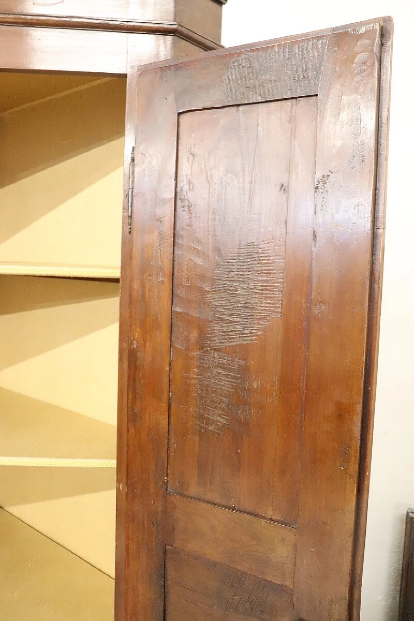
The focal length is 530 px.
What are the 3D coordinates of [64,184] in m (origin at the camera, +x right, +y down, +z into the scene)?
(-0.46, -0.41, 1.71)

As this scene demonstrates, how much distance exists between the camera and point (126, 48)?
115 cm

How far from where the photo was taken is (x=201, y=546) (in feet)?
3.59

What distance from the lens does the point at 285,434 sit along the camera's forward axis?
99cm

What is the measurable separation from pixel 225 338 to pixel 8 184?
122cm

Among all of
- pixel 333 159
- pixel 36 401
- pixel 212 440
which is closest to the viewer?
pixel 333 159

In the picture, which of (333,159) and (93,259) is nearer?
(333,159)

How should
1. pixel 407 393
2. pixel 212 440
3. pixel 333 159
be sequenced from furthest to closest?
pixel 407 393
pixel 212 440
pixel 333 159

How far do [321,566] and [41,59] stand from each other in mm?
1208

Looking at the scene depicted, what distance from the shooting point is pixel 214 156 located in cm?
104

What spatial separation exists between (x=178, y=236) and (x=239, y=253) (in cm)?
14

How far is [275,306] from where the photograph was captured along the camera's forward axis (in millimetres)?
991

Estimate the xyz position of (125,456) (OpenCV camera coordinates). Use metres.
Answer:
(-0.18, 0.33, 1.17)

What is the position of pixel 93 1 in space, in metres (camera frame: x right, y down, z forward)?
(-0.25, -0.67, 1.14)

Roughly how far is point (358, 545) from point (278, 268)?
1.70ft

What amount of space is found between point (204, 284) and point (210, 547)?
54 cm

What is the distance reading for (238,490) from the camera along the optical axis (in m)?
1.05

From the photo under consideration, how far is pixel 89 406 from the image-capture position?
66.4 inches

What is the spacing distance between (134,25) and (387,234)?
2.66ft

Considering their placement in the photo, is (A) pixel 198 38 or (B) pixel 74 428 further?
(B) pixel 74 428

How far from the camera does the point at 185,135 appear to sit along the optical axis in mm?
1062

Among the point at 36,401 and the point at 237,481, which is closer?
the point at 237,481

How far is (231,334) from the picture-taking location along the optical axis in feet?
3.41
